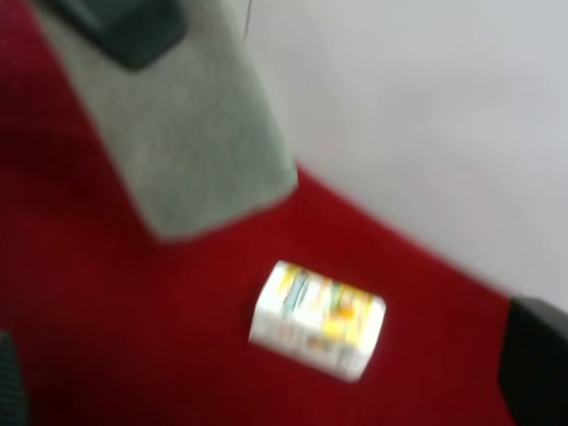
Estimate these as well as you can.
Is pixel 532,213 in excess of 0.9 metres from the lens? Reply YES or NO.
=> NO
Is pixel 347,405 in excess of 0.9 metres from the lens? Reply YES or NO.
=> NO
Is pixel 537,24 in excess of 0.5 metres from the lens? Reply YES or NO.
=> NO
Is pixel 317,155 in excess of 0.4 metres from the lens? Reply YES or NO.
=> YES
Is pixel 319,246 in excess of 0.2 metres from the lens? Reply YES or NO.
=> YES
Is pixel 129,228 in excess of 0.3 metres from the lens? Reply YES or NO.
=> YES
